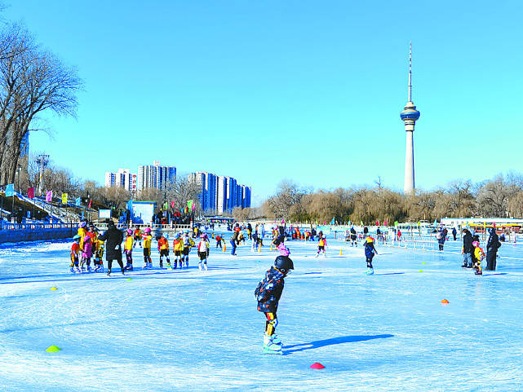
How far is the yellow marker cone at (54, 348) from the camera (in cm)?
578.5
